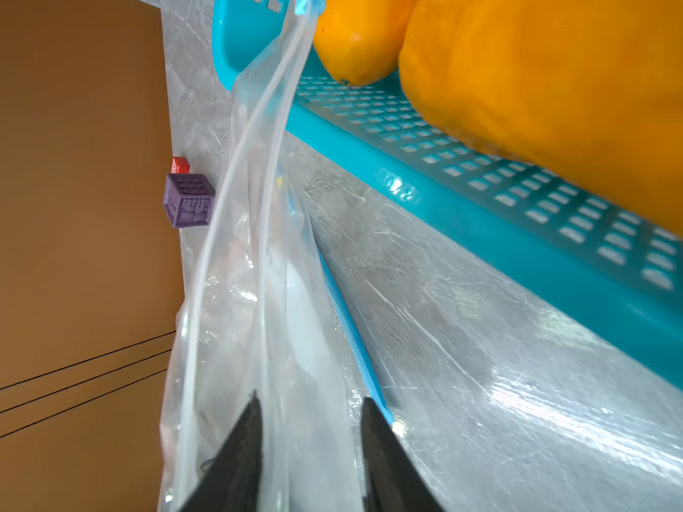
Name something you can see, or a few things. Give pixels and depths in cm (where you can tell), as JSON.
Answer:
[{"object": "purple cube", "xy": [188, 202], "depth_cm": 38.5}, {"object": "clear zip-top bag", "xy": [249, 266]}]

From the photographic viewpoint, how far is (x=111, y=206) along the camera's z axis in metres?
0.471

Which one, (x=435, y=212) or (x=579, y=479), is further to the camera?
(x=579, y=479)

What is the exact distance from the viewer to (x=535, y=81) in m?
0.091

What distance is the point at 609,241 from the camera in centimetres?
9.7

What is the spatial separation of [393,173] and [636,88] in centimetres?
6.2

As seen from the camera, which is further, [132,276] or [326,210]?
[132,276]

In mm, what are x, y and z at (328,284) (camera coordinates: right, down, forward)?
(-15, 26, 282)

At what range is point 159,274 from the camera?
1.782 ft

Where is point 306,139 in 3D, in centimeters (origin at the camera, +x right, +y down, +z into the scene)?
(-1.8, -5.3, 13.7)

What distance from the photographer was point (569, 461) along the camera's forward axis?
185mm

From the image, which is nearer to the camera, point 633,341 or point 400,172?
point 633,341

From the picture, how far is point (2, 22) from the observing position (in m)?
0.352

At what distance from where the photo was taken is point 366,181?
0.119m

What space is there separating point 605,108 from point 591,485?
19.9cm

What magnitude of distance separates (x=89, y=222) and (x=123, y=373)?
0.274 m

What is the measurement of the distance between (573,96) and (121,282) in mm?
633

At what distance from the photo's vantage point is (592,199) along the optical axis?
0.123 m
